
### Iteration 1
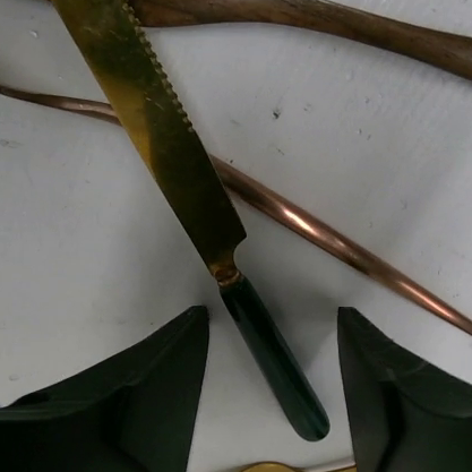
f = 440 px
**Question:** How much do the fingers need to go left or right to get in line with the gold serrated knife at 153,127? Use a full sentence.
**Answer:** Centering the tool tip on the gold serrated knife at 153,127 calls for a sideways translation of 0.028 m left.


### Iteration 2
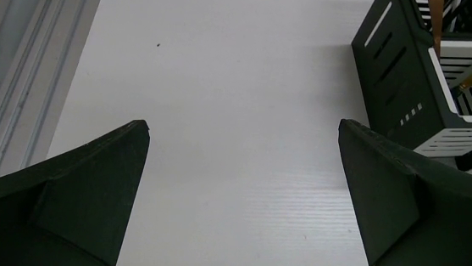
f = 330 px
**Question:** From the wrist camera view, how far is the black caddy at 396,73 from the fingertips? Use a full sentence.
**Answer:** The distance separating the black caddy at 396,73 from the fingertips is 0.255 m.

